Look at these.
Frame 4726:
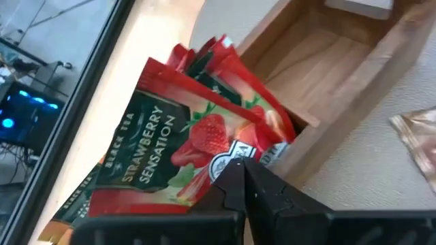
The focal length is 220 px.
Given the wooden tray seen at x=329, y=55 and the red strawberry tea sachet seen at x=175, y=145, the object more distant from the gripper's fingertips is the wooden tray.
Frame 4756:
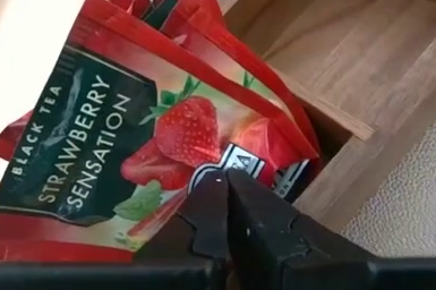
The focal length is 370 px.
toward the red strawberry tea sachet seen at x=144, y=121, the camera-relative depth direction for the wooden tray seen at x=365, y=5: closer
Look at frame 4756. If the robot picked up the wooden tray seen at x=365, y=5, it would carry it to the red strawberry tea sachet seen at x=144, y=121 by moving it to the left in the frame.
